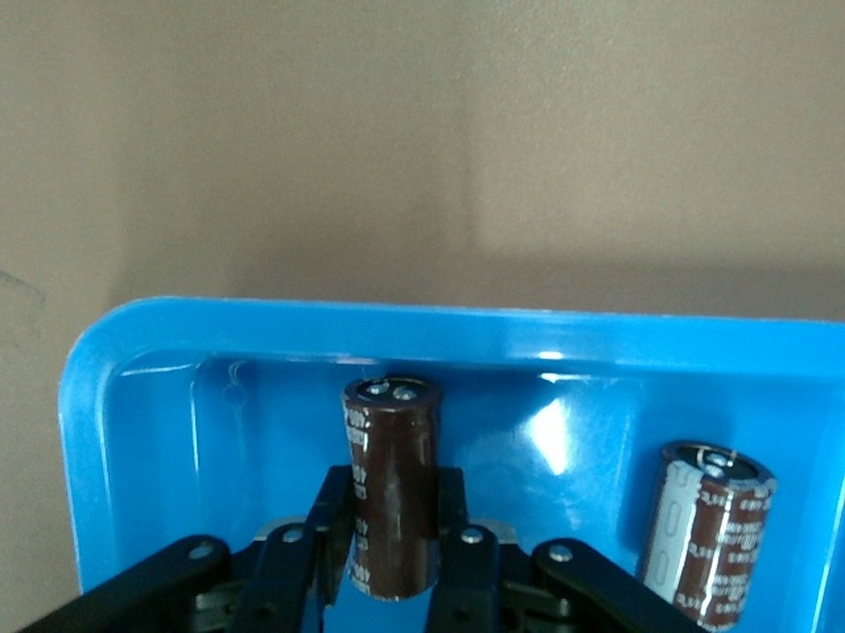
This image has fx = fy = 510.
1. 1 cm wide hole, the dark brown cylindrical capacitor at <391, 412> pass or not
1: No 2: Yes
1
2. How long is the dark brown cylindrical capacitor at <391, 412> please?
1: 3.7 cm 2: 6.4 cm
2
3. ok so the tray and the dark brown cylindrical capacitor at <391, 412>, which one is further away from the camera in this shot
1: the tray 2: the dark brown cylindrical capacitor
1
